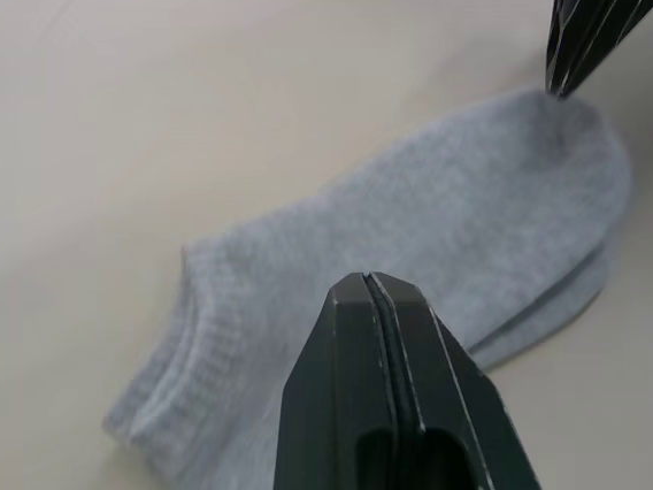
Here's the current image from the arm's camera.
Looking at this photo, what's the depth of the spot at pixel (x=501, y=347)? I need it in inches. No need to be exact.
5 in
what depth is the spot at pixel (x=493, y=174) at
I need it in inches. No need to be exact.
6 in
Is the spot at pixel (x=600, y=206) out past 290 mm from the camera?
no
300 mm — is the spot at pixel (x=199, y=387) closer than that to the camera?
yes
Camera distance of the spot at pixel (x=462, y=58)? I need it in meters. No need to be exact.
0.20 m
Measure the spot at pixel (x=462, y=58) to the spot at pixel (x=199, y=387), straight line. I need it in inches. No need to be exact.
7 in
